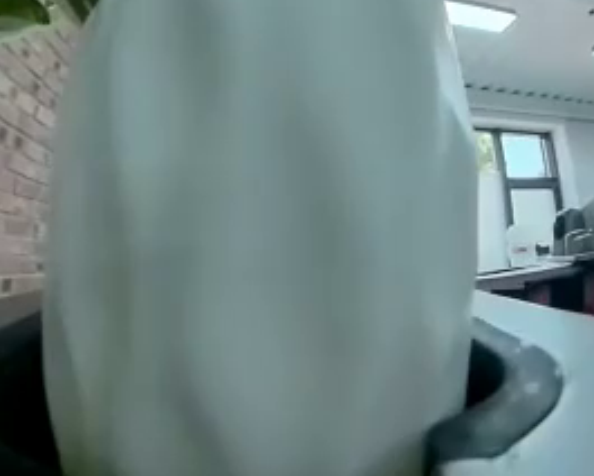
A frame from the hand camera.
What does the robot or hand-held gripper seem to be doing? It seems to be grasping or closing in on a large, pale, smooth object.
Check which of the point at (530, 55) and the point at (550, 28) is farther from the camera. The point at (530, 55).
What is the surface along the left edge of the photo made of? Bricks
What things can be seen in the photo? Large pale object, dark gripper parts, brick wall, window, ceiling light, tables, some greenery
Out of the point at (265, 243) and the point at (492, 227), which one is the farther away? The point at (492, 227).
